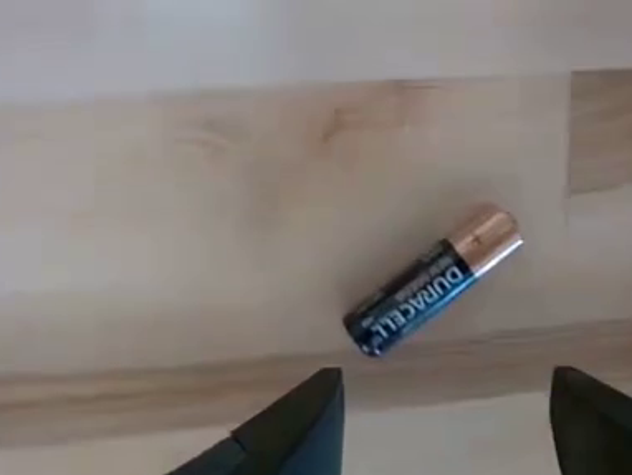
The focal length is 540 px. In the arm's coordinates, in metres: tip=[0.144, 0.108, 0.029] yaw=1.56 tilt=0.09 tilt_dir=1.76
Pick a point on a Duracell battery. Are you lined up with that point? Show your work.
Duracell battery: at (464, 255)
Where the gripper would land: (419, 331)
Error right in the image ≈ 0.012 m
Error up in the image ≈ 0.020 m
Image right, in the arm's axes = (cos(yaw), sin(yaw)) = (cos(1.56), sin(1.56)) = (0.011, 1.000)
Image up, in the arm's axes = (-sin(yaw), cos(yaw)) = (-1.000, 0.011)
Move = error right × image right + error up × image up = 0.012 × (0.011, 1.000) + 0.020 × (-1.000, 0.011) = (-0.020, 0.012) m
New position = tip + move = (0.144, 0.108) + (-0.020, 0.012) = (0.124, 0.120) m
Distance to move = √((-0.020)² + 0.012²) = 0.023 m
Lined up (within 0.02 m)? 0.023 ≥ 0.02, so no
